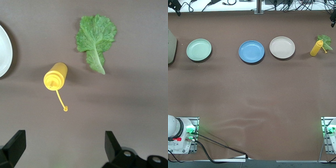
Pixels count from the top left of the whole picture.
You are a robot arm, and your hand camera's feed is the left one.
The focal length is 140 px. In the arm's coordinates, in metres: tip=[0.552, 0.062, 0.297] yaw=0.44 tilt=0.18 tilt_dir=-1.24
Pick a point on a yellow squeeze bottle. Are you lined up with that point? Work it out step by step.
Yellow squeeze bottle: pixel (55, 76)
Where the gripper would land: (72, 76)
Offset right in the image ≈ -0.034 m
Offset up in the image ≈ 0.035 m
Image right, in the arm's axes = (cos(yaw), sin(yaw)) = (cos(0.44), sin(0.44)) = (0.905, 0.426)
Image up, in the arm's axes = (-sin(yaw), cos(yaw)) = (-0.426, 0.905)
Move = offset right × image right + offset up × image up = -0.034 × (0.905, 0.426) + 0.035 × (-0.426, 0.905) = (-0.046, 0.017) m
Goal = tip + move = (0.552, 0.062) + (-0.046, 0.017) = (0.506, 0.079) m
Distance to move = √((-0.046)² + 0.017²) = 0.049 m
Lined up (within 0.02 m)? 0.049 ≥ 0.02, so no
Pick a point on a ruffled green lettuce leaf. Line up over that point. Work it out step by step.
Ruffled green lettuce leaf: pixel (96, 35)
Where the gripper would land: (72, 76)
Offset right in the image ≈ 0.070 m
Offset up in the image ≈ 0.126 m
Image right, in the arm's axes = (cos(yaw), sin(yaw)) = (cos(0.44), sin(0.44)) = (0.905, 0.426)
Image up, in the arm's axes = (-sin(yaw), cos(yaw)) = (-0.426, 0.905)
Move = offset right × image right + offset up × image up = 0.070 × (0.905, 0.426) + 0.126 × (-0.426, 0.905) = (0.010, 0.144) m
Goal = tip + move = (0.552, 0.062) + (0.010, 0.144) = (0.562, 0.206) m
Distance to move = √(0.010² + 0.144²) = 0.144 m
Lined up before the move (within 0.02 m)? 0.144 ≥ 0.02, so no
